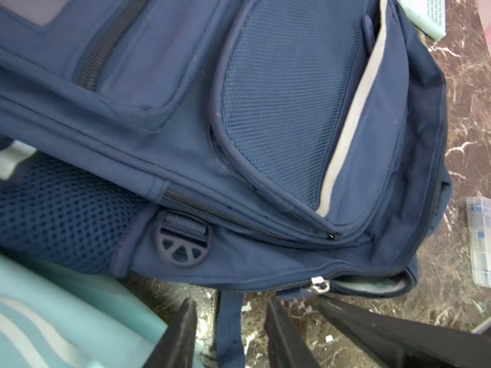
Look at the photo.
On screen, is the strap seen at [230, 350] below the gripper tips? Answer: yep
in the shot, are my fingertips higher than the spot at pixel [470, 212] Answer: nope
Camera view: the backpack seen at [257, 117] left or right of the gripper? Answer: right
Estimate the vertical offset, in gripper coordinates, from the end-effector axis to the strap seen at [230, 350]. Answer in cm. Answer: down: 10.2 cm
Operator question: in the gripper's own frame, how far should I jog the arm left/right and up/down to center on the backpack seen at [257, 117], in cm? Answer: right: 1.5 cm and up: 6.7 cm
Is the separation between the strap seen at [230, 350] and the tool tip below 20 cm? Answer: yep
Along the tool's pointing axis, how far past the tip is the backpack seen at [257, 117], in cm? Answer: around 6.4 cm
